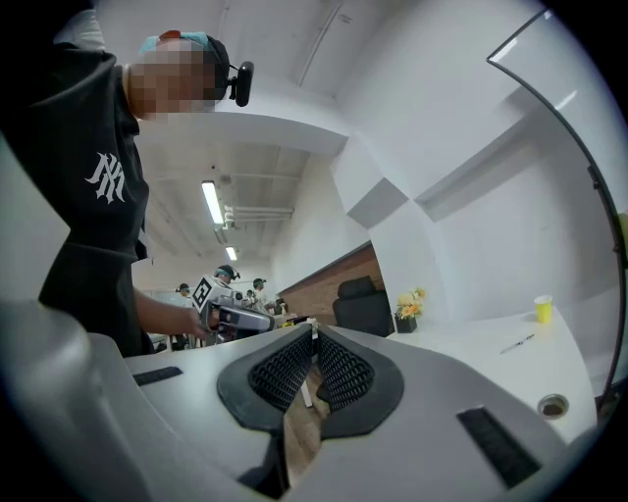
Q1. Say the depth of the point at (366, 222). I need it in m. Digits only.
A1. 1.1

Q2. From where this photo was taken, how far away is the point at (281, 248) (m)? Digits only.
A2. 3.9

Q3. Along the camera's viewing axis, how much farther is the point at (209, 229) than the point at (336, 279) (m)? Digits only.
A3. 1.6

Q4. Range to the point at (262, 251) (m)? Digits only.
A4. 5.1

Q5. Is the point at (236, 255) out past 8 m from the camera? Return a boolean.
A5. false

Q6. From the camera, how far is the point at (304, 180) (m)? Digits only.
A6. 2.3

